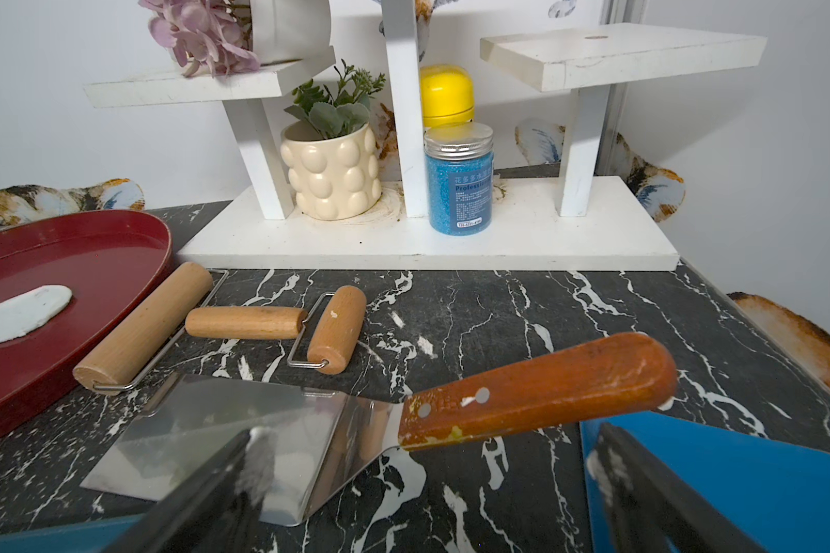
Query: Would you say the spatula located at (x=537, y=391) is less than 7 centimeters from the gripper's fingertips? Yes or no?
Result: yes
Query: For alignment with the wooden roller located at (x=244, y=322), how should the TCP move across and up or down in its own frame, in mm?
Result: Move the gripper 140 millimeters to the left and 72 millimeters down.
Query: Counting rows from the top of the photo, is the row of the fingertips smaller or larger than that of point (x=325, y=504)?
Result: The row number is smaller for the fingertips.
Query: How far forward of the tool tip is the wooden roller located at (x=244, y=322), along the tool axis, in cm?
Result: 14 centimeters or so.
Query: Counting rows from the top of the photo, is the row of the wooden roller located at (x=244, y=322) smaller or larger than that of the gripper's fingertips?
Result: The row number is smaller for the wooden roller located at (x=244, y=322).
